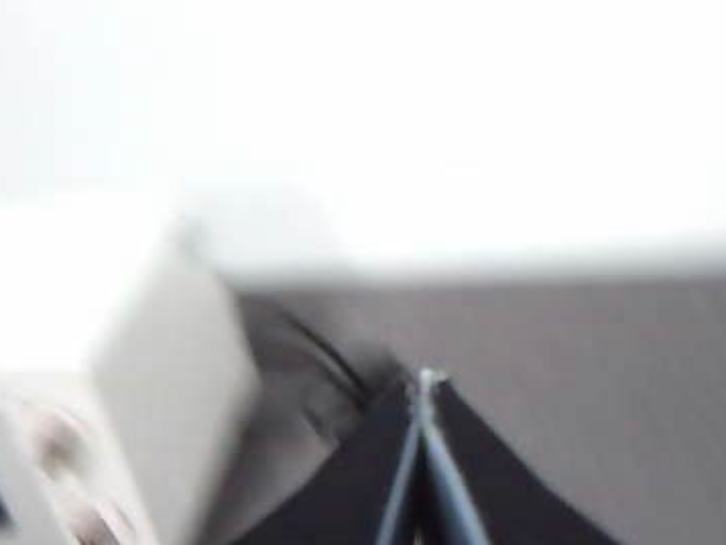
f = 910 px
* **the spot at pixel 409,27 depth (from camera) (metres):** 0.782
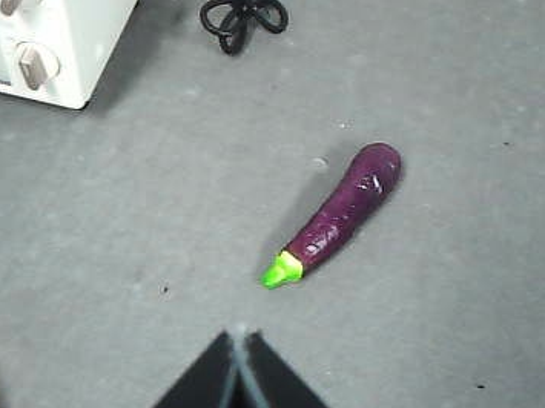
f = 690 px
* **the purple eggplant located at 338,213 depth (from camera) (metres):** 0.550
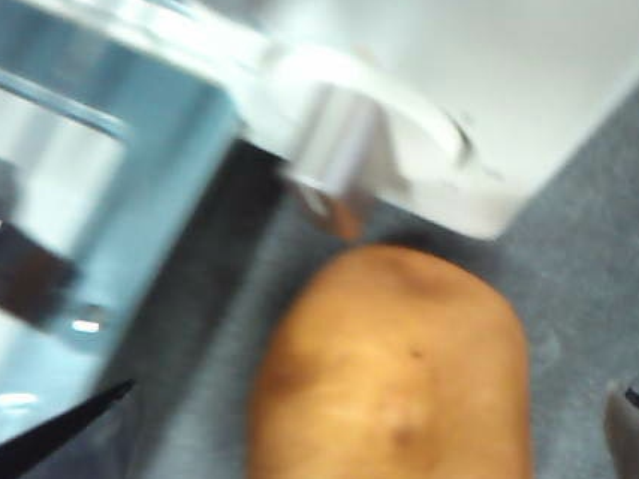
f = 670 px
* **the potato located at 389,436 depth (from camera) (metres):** 0.125
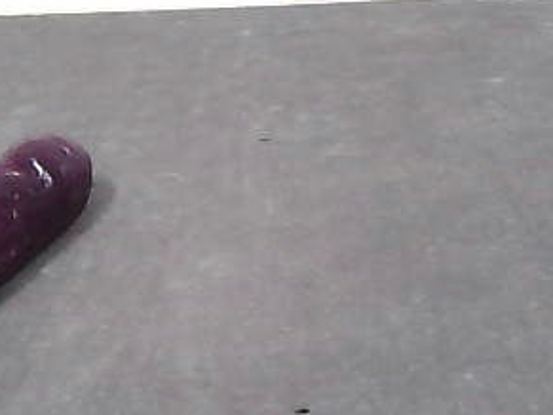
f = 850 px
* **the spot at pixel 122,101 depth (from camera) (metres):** 0.573
